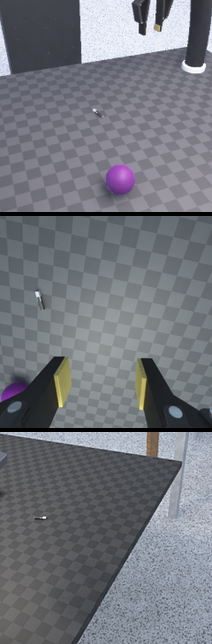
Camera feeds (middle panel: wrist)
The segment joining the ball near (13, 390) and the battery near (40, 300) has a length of 26 centimeters.
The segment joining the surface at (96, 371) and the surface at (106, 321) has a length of 16 centimeters.
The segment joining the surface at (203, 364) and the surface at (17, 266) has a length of 52 centimeters.
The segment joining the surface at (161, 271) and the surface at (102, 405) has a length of 42 centimeters.
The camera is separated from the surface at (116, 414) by 43 centimeters.
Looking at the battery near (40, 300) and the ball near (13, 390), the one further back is the ball.
